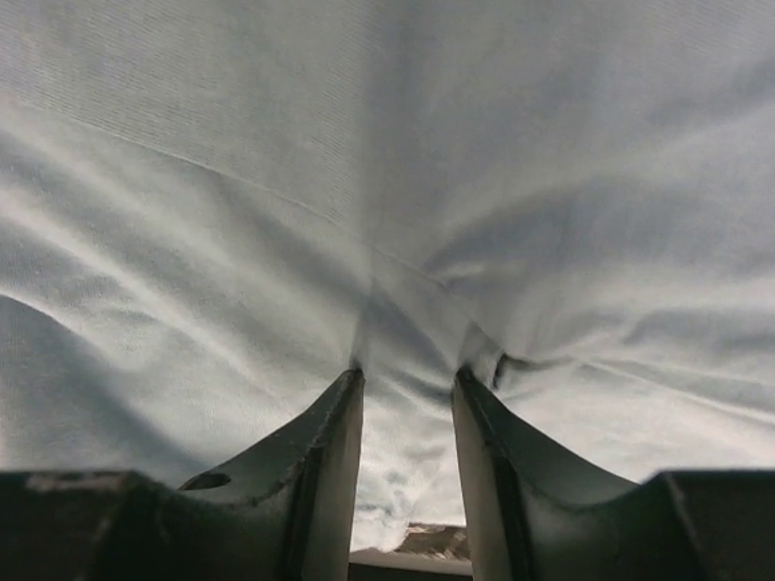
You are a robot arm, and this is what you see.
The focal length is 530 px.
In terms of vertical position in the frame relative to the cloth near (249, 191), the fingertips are further down.
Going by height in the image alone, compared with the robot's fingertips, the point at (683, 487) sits lower.
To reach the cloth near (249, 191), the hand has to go left.
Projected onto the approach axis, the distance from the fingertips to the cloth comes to 1.3 centimetres.
